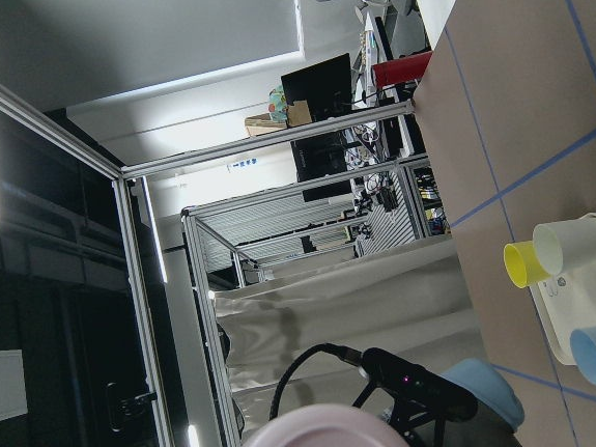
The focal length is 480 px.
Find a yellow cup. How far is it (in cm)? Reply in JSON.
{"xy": [526, 272], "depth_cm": 76.2}
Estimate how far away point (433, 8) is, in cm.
136.9
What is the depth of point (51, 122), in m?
1.04
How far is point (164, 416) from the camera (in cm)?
130.6
